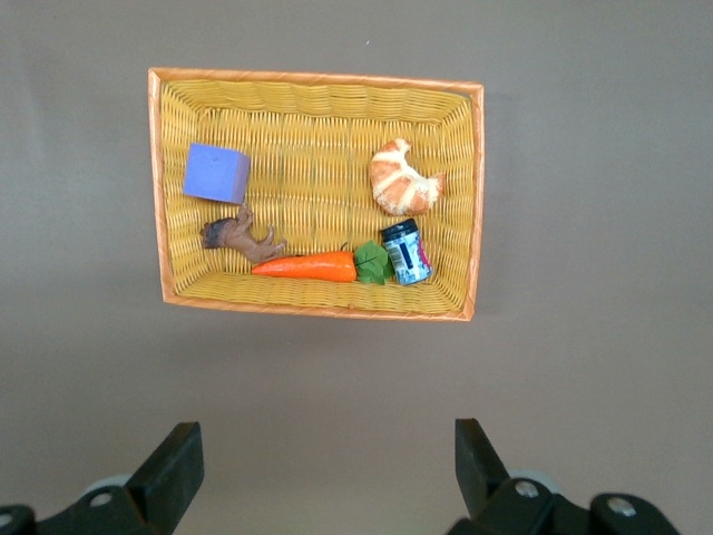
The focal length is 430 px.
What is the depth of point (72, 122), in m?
0.575
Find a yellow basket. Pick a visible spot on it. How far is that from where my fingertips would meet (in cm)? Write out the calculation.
Where the fingertips would meet: pixel (330, 426), depth ≈ 16.4 cm
Yellow basket: pixel (168, 190), depth ≈ 52.7 cm
Forward = object depth - fingertip depth = 52.7 - 16.4 = 36.3 cm
Right of the fingertips ≈ -22.3 cm
Down from the fingertips ≈ -15.7 cm
Distance = √(forward² + right² + down²) = √(36.3² + (-22.3)² + (-15.7)²) = 45.4 cm
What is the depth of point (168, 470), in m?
0.122
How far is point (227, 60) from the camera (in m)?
0.560
